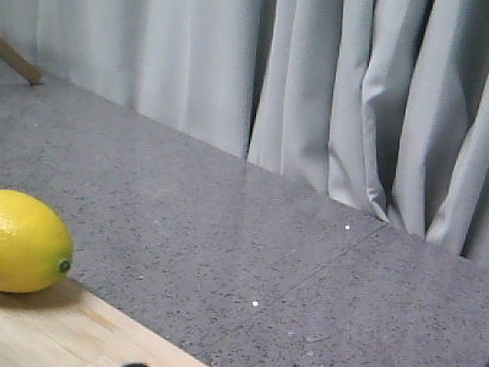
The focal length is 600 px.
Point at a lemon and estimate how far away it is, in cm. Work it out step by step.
Location: (23, 246)
Edge pixels: (3, 190), (29, 291)
Size in the image = √((29 − 3)² + (291 − 190)²) = 104 px
Physical size ≈ 6.8 cm
Depth = focal length × physical size ÷ size in the image = 600 × 6.8 ÷ 104 = 39.2 cm
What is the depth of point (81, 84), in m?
0.847
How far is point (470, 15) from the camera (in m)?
0.541
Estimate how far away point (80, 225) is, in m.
0.534
